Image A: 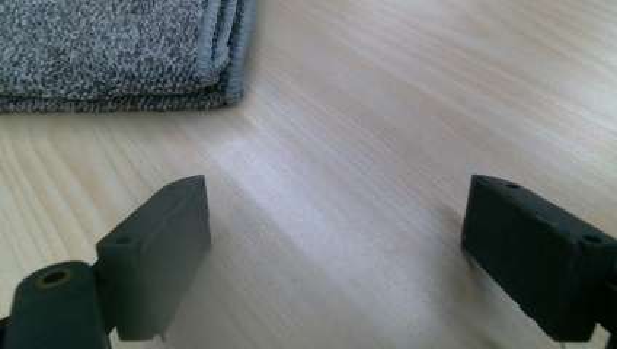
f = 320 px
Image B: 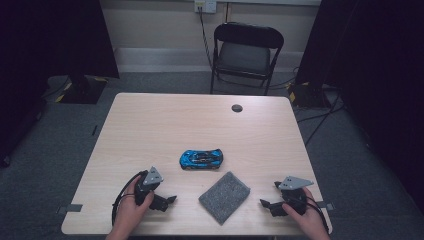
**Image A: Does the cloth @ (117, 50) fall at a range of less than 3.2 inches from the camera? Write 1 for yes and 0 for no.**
0

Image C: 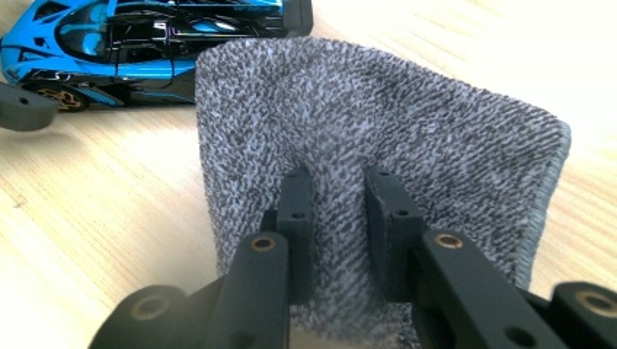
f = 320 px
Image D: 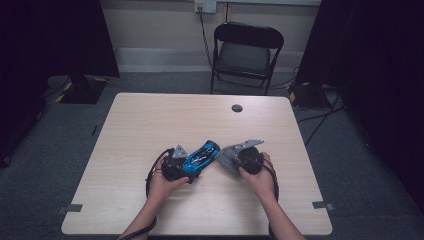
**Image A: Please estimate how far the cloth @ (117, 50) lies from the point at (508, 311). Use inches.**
around 6.0 inches

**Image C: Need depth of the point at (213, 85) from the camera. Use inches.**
around 3.7 inches

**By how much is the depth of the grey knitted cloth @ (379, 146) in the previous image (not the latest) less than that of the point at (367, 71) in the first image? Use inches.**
1.8 inches

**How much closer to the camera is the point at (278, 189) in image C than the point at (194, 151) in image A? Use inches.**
1.1 inches

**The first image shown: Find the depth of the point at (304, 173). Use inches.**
around 4.4 inches

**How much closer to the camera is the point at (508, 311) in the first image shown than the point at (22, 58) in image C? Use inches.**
2.1 inches

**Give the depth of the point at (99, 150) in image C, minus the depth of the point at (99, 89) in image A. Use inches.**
1.5 inches

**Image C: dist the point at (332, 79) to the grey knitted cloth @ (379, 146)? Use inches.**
around 0.9 inches

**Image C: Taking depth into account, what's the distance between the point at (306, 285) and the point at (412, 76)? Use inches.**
around 2.6 inches

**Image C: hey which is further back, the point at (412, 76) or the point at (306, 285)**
the point at (412, 76)

